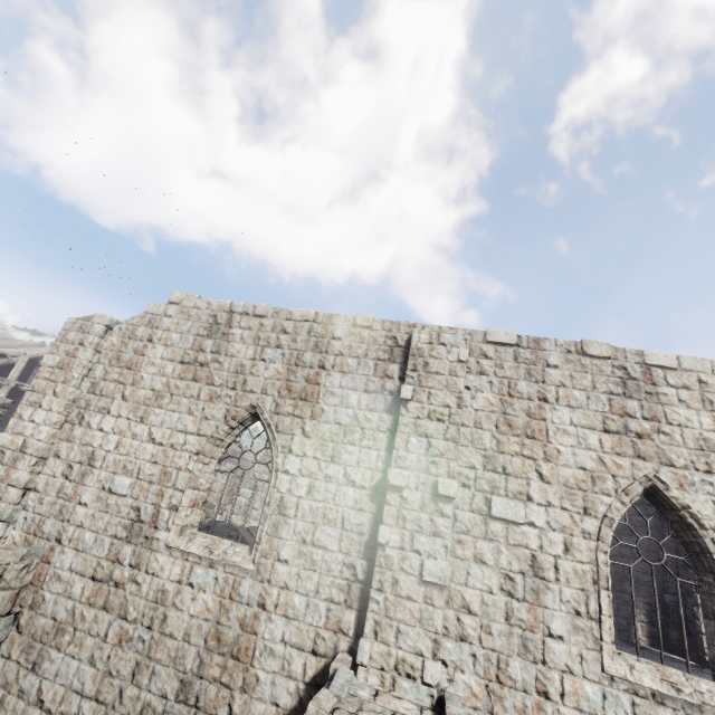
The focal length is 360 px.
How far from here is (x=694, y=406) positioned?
23.6 feet

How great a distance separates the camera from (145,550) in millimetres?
7668

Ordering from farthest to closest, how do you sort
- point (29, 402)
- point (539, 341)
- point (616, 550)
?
point (616, 550) > point (29, 402) > point (539, 341)

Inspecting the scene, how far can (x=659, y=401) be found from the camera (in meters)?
7.34

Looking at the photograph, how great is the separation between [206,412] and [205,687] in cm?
524

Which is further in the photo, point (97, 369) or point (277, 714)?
point (97, 369)

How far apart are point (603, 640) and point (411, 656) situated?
3163 mm

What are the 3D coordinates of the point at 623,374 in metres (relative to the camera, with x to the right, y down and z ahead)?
(5.70, 0.37, 7.65)

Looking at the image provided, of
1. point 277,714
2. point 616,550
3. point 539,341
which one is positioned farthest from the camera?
point 616,550

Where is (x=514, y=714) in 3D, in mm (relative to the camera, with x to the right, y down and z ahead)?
(2497, 5679, 5688)

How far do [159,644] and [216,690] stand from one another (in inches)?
56.2

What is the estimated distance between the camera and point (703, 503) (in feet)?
21.3

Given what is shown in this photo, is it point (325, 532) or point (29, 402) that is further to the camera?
point (29, 402)

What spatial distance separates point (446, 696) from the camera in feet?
18.3

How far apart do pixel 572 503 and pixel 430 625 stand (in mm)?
3424

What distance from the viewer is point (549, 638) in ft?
19.7

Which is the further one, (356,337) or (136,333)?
(136,333)

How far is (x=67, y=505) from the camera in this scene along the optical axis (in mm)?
8273

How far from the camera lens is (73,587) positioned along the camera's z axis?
7566mm

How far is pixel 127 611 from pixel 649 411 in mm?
11304

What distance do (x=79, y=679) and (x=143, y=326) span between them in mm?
7740

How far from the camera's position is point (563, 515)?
6.72 metres

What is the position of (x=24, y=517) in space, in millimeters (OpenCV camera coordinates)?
(-7739, 3721, 8297)
